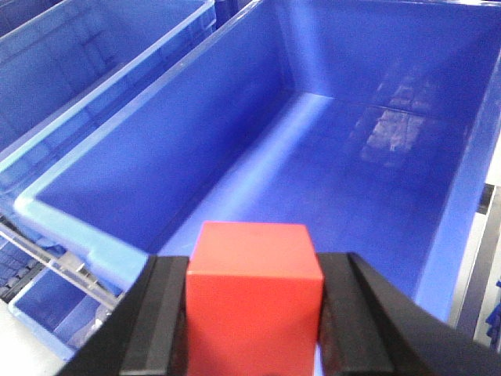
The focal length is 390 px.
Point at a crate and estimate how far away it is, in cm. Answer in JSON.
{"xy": [348, 125], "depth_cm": 57.5}
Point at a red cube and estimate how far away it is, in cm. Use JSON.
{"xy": [254, 277], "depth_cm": 9.1}
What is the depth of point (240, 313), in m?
0.09
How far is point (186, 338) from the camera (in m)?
0.09
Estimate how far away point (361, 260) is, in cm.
10.6
